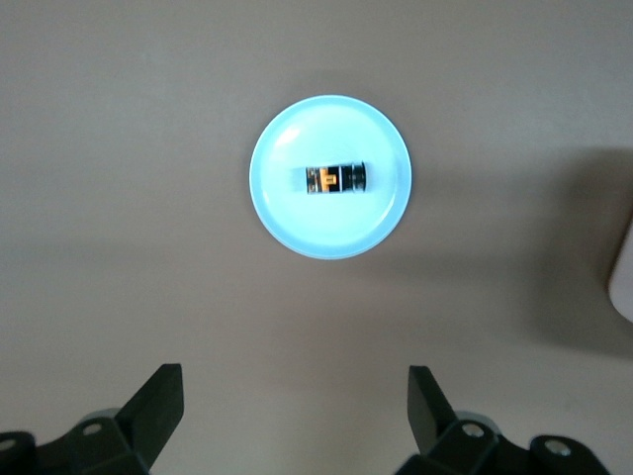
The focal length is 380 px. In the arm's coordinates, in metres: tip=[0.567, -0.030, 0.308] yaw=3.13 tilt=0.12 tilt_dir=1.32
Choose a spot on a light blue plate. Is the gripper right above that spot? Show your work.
Light blue plate: at (323, 131)
Where the gripper would land: (318, 241)
Gap right in the picture ≈ 0.009 m
Gap up in the picture ≈ 0.130 m
Picture right, in the arm's axes = (cos(yaw), sin(yaw)) = (cos(3.13), sin(3.13)) = (-1.000, 0.012)
Picture up, in the arm's axes = (-sin(yaw), cos(yaw)) = (-0.012, -1.000)
Move = gap right × picture right + gap up × picture up = 0.009 × (-1.000, 0.012) + 0.130 × (-0.012, -1.000) = (-0.011, -0.130) m
Goal = tip + move = (0.567, -0.030) + (-0.011, -0.130) = (0.556, -0.160) m
Distance to move = √((-0.011)² + (-0.130)²) = 0.130 m
Lined up (within 0.02 m)? 0.130 ≥ 0.02, so no
